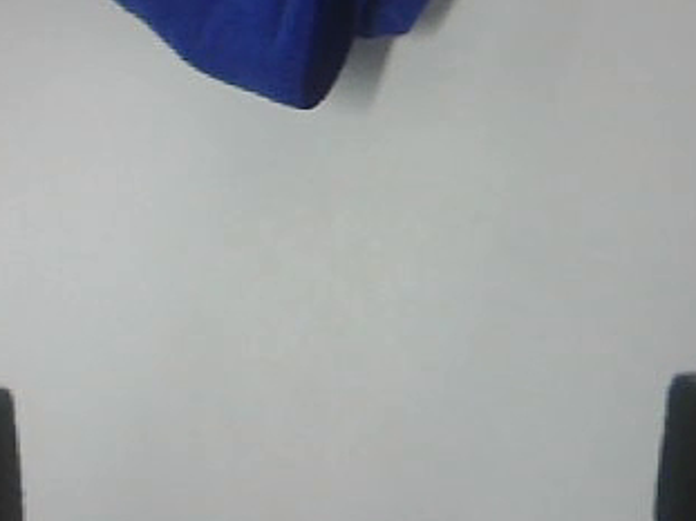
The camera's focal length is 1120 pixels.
For the spot at column 643, row 54 versus the spot at column 211, row 372, the deeper object is the spot at column 211, row 372.
In camera coordinates, the spot at column 672, row 276 has a depth of 14.2 inches.
Along the camera's viewing axis, the spot at column 224, row 314 is 16.0 inches out.
From the viewpoint of this photo, the spot at column 594, row 302 is 14.5 inches away.
The spot at column 164, row 7 lies at roughly 14.2 inches from the camera.
